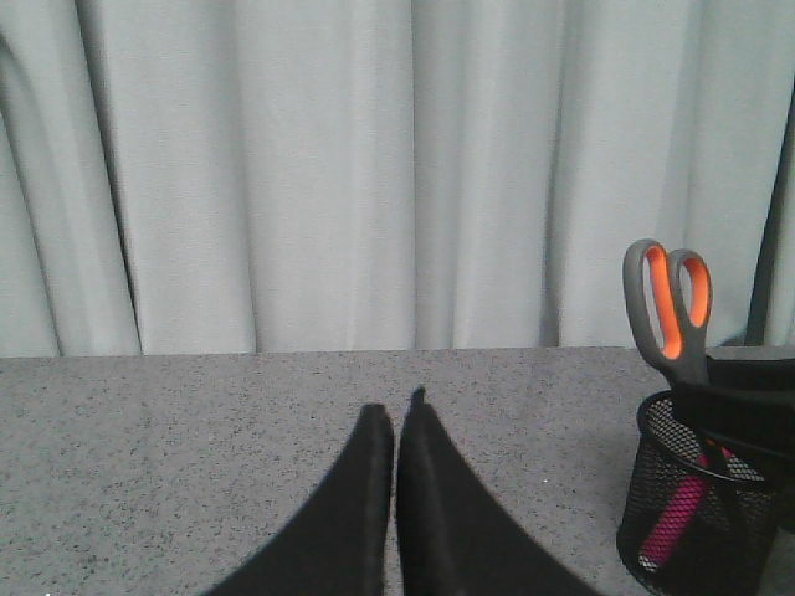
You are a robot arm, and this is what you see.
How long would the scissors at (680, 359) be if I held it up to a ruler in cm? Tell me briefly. That's around 7.2 centimeters.
